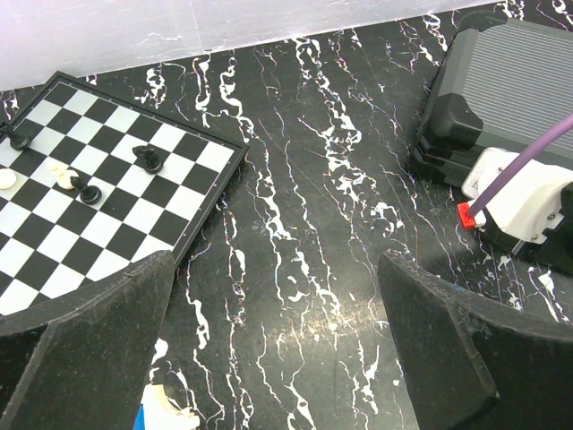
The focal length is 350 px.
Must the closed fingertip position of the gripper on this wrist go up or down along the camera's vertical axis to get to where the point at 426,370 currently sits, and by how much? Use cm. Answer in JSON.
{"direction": "down", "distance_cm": 2.7}

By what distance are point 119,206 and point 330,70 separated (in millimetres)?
357

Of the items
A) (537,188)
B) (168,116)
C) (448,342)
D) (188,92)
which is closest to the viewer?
(448,342)

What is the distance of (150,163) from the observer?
1.386ft

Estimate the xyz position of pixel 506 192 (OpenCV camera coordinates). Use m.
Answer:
(0.161, -0.018, 0.247)

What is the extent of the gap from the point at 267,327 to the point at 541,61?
43.1 cm

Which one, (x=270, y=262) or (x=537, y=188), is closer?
(x=537, y=188)

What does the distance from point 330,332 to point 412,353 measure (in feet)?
0.899

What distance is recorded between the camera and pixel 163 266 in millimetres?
138

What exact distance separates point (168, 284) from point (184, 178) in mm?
302

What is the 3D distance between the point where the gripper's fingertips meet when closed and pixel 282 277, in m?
0.257

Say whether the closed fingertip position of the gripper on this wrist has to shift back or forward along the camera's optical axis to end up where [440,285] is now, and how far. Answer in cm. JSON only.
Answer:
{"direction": "back", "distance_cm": 4.5}

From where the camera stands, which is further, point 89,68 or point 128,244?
point 89,68

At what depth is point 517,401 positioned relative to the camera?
66 millimetres

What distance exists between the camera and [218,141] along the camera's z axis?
0.452 meters

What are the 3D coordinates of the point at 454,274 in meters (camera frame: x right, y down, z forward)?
(0.200, 0.065, 0.399)

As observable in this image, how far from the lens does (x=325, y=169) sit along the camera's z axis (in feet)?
1.499

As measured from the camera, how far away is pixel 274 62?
53.5cm

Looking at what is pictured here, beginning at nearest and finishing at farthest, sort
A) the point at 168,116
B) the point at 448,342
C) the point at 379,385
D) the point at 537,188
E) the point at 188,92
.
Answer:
the point at 448,342 < the point at 537,188 < the point at 379,385 < the point at 168,116 < the point at 188,92

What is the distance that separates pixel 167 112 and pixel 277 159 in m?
0.161

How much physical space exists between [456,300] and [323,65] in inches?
19.95

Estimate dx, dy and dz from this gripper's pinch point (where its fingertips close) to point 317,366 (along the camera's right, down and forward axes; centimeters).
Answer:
(4.1, 13.6, 21.3)

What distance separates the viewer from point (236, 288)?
397mm

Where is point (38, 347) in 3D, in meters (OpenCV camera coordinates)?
(-0.046, 0.025, 0.067)

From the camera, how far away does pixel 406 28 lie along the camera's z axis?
1.838ft

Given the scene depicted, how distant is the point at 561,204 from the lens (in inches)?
10.10

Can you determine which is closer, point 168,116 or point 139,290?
point 139,290
